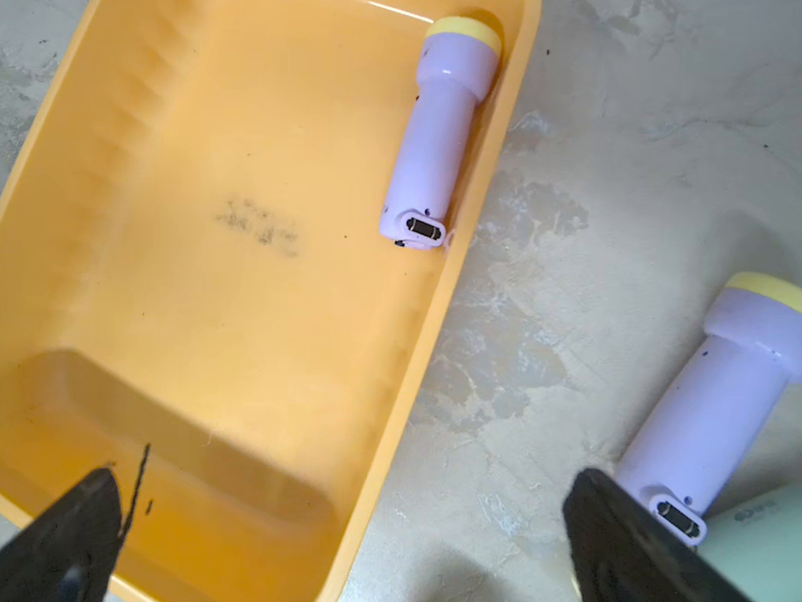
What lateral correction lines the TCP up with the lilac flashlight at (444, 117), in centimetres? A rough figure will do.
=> right 5
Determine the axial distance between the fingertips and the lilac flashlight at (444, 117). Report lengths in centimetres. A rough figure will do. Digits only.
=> 20
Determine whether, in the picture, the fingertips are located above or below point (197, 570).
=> above
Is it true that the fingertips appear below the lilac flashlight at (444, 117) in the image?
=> yes
